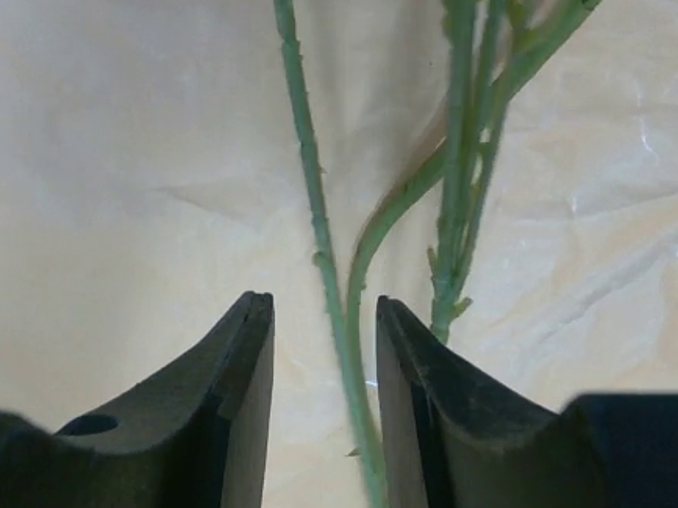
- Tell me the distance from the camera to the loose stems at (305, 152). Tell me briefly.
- Around 17.7 centimeters.
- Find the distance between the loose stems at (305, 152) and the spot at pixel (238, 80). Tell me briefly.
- About 2.8 centimeters.
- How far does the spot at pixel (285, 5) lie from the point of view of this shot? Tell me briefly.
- Estimated at 15.5 centimeters.
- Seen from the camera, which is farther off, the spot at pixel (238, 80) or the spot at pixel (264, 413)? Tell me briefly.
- Looks like the spot at pixel (238, 80).
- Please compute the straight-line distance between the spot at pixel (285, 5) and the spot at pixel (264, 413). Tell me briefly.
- About 10.0 centimeters apart.
